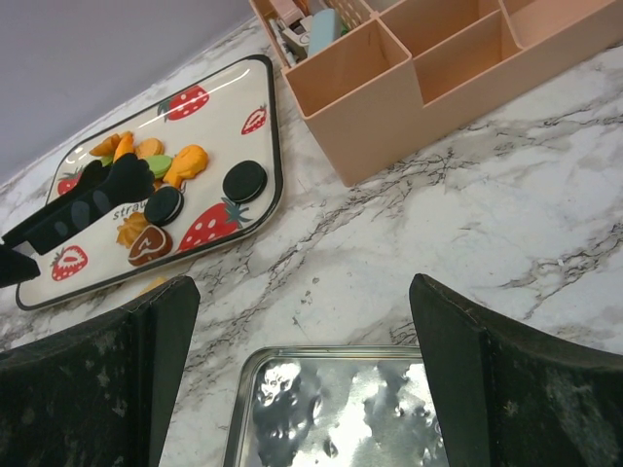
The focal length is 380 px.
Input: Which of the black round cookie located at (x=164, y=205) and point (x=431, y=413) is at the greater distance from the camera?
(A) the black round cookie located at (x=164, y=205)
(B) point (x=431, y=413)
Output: (A) the black round cookie located at (x=164, y=205)
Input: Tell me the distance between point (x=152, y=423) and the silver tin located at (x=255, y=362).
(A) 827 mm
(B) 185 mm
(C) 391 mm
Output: (B) 185 mm
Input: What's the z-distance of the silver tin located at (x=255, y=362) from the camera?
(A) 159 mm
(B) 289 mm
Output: (B) 289 mm
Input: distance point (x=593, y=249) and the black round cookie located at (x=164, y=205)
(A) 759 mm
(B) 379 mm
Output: (B) 379 mm
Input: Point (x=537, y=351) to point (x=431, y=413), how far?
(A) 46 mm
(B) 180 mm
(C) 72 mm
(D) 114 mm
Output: (B) 180 mm
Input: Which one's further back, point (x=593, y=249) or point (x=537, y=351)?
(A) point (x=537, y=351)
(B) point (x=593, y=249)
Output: (B) point (x=593, y=249)
